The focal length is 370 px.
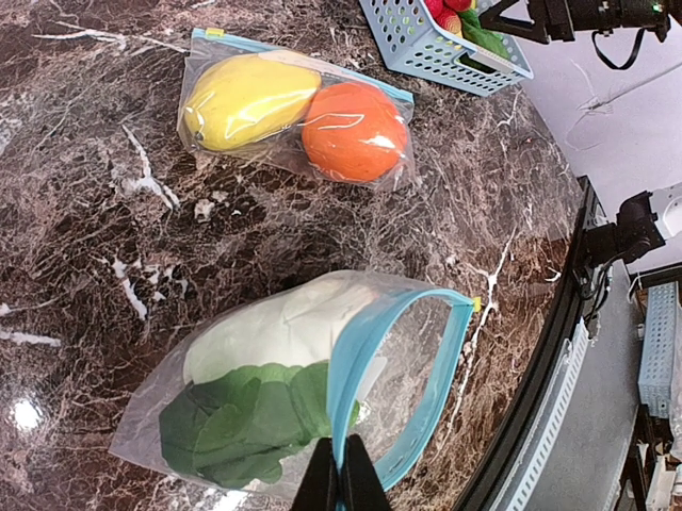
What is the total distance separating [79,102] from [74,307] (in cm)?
13.8

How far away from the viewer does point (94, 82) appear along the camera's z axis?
0.658ft

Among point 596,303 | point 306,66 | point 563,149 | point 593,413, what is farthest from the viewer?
point 563,149

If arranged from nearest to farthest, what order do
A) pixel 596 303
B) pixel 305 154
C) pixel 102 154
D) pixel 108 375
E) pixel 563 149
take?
pixel 108 375, pixel 102 154, pixel 305 154, pixel 596 303, pixel 563 149

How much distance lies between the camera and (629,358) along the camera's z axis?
58.3 centimetres

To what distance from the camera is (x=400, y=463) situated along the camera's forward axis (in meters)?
0.13

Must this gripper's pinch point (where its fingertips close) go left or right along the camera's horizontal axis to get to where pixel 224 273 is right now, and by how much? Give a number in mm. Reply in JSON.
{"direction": "left", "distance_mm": 70}

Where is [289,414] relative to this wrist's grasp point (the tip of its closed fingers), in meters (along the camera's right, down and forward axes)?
(-0.016, -0.003, 0.019)

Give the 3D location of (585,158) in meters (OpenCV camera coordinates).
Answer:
(0.534, -0.208, 0.623)

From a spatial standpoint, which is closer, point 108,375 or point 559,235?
point 108,375

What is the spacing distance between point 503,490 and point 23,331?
441 millimetres

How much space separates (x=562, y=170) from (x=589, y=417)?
42.2cm

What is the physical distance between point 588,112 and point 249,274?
0.71 metres

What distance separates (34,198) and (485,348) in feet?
1.28

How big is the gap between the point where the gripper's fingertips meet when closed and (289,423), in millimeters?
24

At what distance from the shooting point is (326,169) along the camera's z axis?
247 millimetres

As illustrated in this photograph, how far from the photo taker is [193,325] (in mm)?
207

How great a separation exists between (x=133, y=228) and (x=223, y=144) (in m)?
0.07

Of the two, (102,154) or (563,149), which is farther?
(563,149)

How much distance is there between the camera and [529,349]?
1.226 feet

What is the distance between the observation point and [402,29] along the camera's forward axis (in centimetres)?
31.8

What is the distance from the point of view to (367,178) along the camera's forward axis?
0.814 feet

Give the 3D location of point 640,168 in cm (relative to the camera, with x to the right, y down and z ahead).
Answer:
(63.4, -18.1, 54.7)

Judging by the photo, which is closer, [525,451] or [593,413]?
[525,451]

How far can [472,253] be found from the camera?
353 mm

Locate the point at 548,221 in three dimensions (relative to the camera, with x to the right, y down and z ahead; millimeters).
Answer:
(315, -51, 468)

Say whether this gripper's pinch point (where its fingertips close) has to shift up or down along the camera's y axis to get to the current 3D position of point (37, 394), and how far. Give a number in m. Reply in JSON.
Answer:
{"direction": "down", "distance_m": 0.023}
